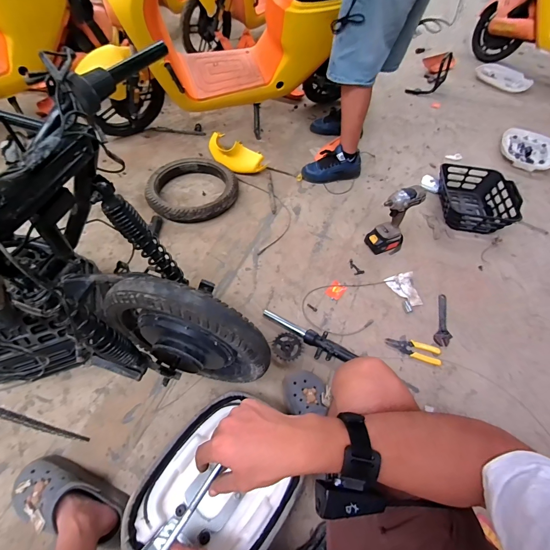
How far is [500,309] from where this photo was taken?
102.0 centimetres

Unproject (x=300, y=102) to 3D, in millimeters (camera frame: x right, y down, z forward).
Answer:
(153, -1034, 1816)

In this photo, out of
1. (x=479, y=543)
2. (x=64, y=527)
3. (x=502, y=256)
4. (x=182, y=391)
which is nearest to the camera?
(x=479, y=543)

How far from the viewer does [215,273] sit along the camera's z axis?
3.436ft

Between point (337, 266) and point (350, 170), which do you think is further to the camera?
point (350, 170)

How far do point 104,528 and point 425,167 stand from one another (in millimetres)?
1744

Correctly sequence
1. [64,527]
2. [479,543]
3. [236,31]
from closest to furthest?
[479,543] < [64,527] < [236,31]

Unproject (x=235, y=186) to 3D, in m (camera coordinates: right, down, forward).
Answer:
(-0.161, -0.364, 1.242)

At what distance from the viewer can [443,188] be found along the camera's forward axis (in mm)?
1261

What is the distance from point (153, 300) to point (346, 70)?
1.059 m

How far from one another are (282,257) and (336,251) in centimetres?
19.7

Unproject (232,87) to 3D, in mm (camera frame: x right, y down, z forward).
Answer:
(-196, -875, 1415)

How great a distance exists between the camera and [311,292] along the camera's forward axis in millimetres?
1023

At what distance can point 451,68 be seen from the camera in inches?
85.02

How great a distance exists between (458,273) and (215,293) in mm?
897

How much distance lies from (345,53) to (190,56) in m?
0.736

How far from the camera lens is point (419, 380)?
866mm

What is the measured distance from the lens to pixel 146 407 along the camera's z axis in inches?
31.10

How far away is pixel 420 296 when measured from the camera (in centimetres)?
103.9

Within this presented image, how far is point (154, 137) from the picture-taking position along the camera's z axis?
1554mm

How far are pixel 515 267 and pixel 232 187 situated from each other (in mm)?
1118

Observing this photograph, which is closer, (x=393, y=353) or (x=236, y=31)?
(x=393, y=353)

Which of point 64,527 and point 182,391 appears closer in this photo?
point 64,527
